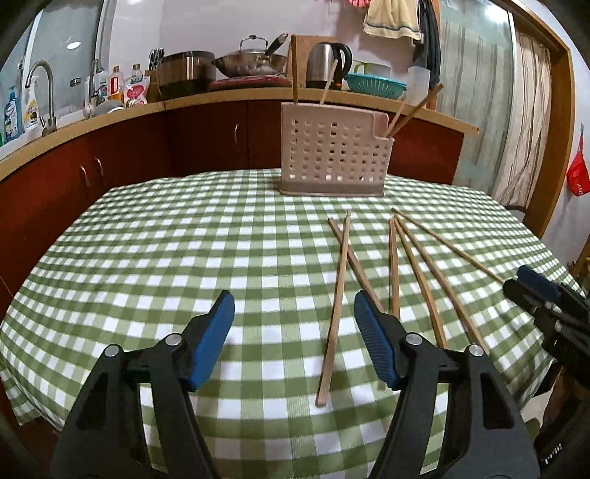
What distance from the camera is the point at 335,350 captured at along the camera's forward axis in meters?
0.148

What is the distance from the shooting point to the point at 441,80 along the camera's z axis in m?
1.002

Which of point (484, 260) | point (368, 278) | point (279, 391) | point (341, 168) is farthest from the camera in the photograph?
point (341, 168)

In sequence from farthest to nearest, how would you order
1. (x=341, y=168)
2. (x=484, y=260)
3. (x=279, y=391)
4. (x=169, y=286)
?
(x=341, y=168) → (x=484, y=260) → (x=169, y=286) → (x=279, y=391)

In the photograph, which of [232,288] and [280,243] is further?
[280,243]

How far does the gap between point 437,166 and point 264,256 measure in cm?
69.9

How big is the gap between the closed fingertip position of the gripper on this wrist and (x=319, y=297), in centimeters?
6.8

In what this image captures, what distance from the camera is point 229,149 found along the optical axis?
74.2 centimetres

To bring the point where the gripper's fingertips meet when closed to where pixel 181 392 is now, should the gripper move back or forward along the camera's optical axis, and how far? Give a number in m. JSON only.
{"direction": "back", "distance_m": 0.082}

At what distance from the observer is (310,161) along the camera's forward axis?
33.2 cm

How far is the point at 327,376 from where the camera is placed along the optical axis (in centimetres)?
13.2

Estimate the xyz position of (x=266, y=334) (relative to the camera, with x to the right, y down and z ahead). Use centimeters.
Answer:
(-2.2, 7.2, 15.9)

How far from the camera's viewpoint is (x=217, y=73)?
87.4 centimetres

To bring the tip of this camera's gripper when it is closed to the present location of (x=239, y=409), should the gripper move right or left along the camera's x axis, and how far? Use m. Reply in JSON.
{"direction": "left", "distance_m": 0.035}

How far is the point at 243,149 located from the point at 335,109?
525mm

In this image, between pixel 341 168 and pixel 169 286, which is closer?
pixel 169 286

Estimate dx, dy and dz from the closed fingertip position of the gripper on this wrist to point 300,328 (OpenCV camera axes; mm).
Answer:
(4, 35, 35)

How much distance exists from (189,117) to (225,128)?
0.533 ft

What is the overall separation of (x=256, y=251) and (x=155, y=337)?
0.137 meters

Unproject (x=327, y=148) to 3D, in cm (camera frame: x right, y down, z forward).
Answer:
(4.8, -13.4, 32.0)

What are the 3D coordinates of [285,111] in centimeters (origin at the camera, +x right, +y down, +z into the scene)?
(-1.4, -18.0, 28.8)

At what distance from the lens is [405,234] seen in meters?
0.285

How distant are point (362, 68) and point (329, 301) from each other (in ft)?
3.447

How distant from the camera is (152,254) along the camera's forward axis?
226 mm

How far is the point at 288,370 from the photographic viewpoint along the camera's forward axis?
136mm

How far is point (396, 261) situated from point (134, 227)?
346 mm

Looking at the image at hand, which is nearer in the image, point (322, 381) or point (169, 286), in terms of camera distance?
point (322, 381)
